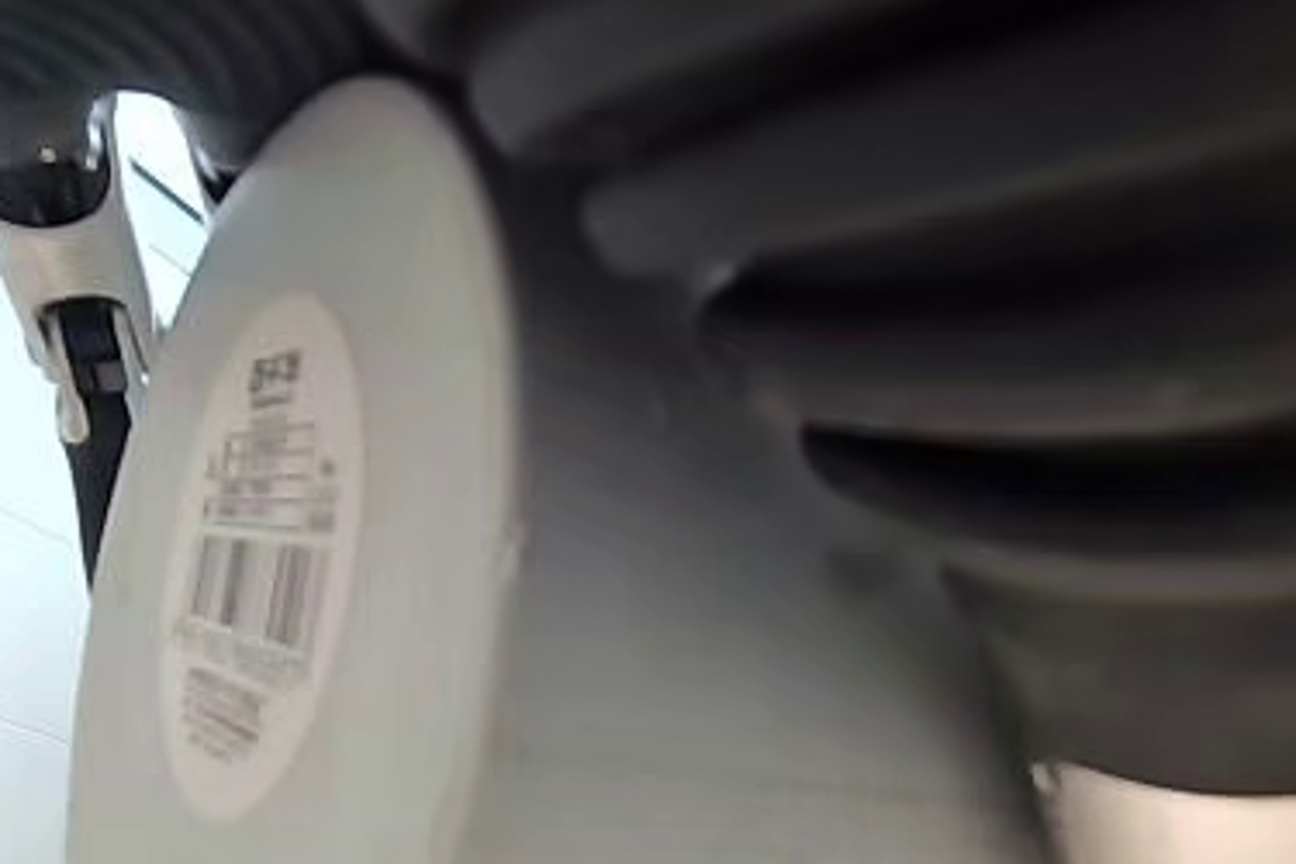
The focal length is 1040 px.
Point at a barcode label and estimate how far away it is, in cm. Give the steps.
Position in the image: (247, 547)
Edge pixels: (230, 822), (269, 301)
Apparent span = sqrt((269 - 230)^2 + (822 - 301)^2) = 522 px
Physical span: about 4.1 cm
Depth = focal length * physical span / apparent span = 1040 * 4.1 / 522 = 8.2 cm
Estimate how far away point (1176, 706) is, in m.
0.067
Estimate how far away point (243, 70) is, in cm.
8.4
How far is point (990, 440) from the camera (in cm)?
6.1
